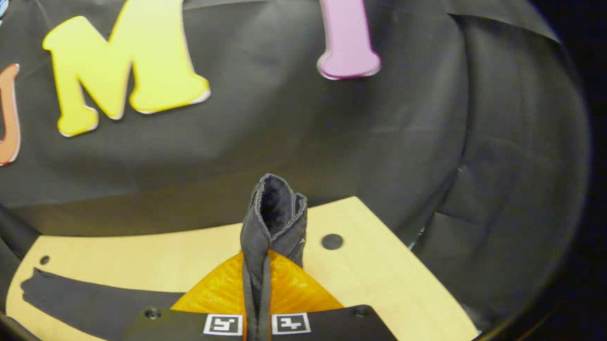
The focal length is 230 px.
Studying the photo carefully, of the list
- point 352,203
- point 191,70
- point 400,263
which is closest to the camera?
point 191,70

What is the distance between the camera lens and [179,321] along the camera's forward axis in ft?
0.19

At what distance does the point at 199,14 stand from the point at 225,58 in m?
0.12

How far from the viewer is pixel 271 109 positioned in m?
0.42

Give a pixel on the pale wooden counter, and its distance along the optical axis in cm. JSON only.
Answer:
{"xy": [400, 301], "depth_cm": 32.0}

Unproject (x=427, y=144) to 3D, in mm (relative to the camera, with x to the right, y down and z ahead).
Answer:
(387, -84, 609)

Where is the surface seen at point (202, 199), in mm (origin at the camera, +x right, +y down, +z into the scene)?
(-230, 78, 478)

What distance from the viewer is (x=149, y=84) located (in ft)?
1.02

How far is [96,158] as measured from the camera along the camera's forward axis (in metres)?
0.33

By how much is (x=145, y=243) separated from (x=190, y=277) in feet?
0.65

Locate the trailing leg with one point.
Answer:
[85, 301]

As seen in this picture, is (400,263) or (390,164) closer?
(400,263)

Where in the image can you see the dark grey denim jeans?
[273, 217]

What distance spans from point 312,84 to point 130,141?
15.60 inches

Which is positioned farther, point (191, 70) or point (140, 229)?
point (140, 229)

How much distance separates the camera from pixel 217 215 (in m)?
0.52

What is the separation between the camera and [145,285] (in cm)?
33.8

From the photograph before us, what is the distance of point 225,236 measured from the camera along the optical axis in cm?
50.8

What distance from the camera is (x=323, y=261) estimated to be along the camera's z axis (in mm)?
436

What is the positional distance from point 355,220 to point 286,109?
35.1cm
